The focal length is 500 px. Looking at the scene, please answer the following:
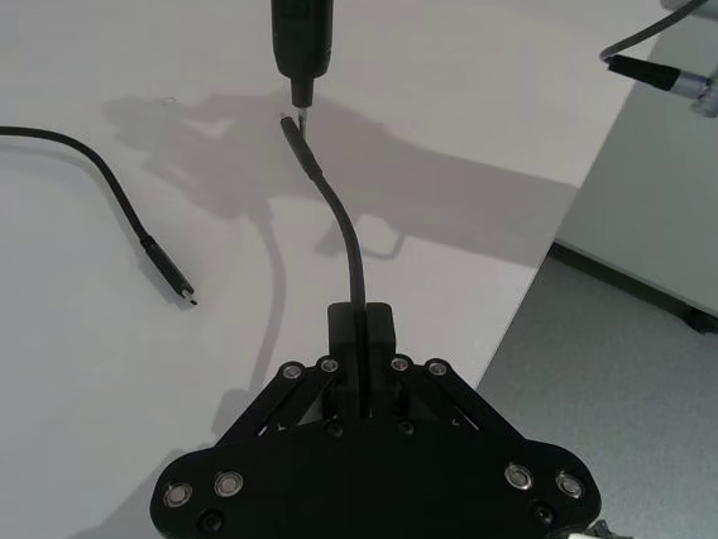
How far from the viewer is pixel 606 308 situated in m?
1.080

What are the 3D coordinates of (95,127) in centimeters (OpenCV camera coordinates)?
(-15.7, -8.5, 28.9)

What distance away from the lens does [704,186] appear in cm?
80.2

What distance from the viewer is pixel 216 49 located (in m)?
0.356

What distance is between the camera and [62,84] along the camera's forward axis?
30.3 centimetres

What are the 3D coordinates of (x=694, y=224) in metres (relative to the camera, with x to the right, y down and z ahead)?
(0.568, -0.076, 0.854)

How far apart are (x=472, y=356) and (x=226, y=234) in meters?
0.142

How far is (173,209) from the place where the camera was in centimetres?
26.8

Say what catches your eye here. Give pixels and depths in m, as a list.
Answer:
- grey floor [621,391]: 0.967 m
- pale panel [683,201]: 0.838 m

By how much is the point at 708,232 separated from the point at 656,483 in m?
0.443

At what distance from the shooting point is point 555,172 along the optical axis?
338mm

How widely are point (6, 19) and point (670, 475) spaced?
1111 mm

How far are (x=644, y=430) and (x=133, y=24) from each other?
3.340 feet

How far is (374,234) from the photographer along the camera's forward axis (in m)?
0.278

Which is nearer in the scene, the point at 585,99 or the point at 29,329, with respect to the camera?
the point at 29,329

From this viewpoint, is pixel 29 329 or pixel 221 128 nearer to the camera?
pixel 29 329

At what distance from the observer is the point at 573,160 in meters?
0.350
